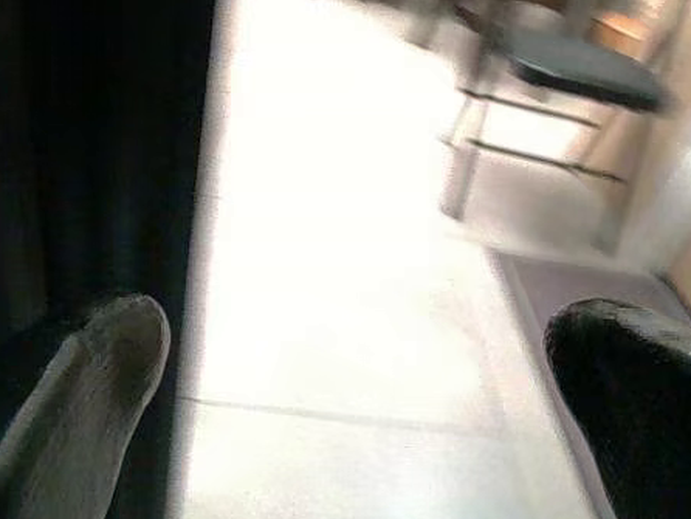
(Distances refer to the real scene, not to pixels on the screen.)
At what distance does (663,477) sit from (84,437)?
7.0 cm

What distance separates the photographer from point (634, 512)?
82mm

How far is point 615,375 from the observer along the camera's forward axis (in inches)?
3.42

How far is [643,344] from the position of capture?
0.081 metres

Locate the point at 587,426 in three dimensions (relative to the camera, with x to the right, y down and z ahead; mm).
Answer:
(36, 25, 94)

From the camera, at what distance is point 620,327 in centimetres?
8.6

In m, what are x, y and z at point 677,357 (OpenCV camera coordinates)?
(0.040, 0.012, 0.077)

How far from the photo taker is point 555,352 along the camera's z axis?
4.01 inches

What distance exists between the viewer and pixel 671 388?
7.6 cm

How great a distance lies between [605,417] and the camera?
0.293 ft

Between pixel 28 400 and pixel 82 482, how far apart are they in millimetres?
16

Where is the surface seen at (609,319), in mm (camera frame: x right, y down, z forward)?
(37, 8, 89)

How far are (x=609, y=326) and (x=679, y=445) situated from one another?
0.74 inches

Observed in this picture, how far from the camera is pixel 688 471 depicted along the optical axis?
0.073 m

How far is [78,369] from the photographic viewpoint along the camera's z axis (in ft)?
0.234
